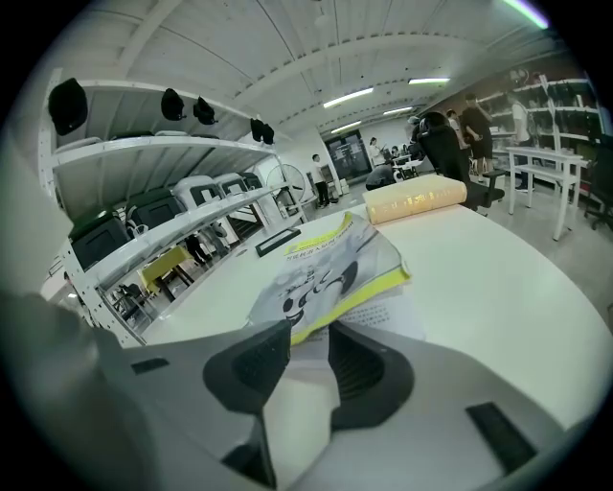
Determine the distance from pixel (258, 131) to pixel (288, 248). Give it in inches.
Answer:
63.0 in.
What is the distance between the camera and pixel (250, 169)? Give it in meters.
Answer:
1.745 m.
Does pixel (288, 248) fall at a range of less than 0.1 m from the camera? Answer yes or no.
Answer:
No.
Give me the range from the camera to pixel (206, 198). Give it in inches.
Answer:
31.7 in.
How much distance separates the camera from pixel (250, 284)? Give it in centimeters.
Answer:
30.6 cm.
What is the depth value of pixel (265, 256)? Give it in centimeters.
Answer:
41.9 cm.
